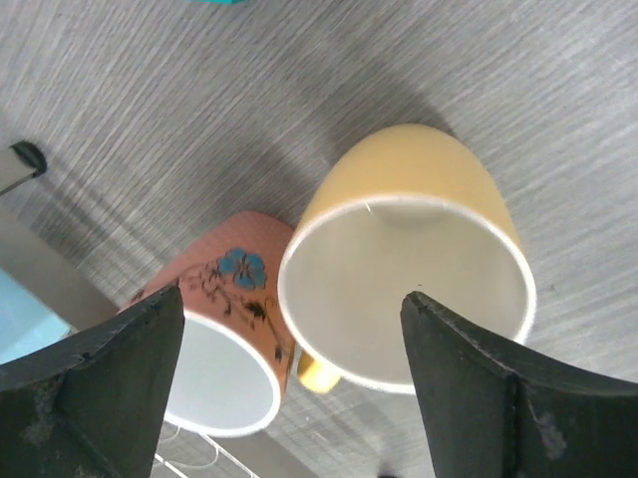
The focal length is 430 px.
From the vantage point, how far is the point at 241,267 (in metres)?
0.193

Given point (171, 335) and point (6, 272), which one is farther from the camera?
point (6, 272)

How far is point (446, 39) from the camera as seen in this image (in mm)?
189

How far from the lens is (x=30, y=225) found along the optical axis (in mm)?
302

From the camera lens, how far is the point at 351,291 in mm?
184

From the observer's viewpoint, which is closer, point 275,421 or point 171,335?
point 171,335

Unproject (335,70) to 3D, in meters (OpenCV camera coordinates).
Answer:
(0.008, -0.080, 0.205)

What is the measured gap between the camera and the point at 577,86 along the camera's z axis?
190 millimetres

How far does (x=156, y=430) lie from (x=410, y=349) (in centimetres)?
8.0

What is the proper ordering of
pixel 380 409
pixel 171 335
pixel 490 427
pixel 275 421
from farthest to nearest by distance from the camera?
pixel 275 421, pixel 380 409, pixel 171 335, pixel 490 427

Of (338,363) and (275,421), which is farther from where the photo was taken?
(275,421)

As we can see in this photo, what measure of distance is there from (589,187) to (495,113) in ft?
0.196

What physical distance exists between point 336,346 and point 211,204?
13.5 centimetres

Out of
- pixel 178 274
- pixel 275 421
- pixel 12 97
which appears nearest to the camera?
pixel 178 274

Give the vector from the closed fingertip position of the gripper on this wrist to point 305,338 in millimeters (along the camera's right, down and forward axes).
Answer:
(5, 16, 8)

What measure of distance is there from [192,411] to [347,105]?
0.169 meters

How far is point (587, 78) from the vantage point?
0.614 ft

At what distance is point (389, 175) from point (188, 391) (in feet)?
0.493

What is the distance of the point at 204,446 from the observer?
0.415m

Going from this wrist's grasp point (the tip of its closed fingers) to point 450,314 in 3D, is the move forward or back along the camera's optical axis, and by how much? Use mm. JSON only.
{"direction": "back", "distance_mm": 33}

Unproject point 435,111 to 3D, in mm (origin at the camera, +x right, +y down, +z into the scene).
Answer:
(55, -60, 206)

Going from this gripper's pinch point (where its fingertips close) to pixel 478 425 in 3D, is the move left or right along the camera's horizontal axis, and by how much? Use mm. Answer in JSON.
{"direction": "right", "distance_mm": 41}

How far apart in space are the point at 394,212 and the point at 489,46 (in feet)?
0.297

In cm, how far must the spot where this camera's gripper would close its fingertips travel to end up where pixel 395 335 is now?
5.1

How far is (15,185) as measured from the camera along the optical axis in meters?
0.252

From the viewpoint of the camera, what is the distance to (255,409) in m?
0.197

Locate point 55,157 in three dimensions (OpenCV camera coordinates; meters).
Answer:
(-0.167, -0.052, 0.265)
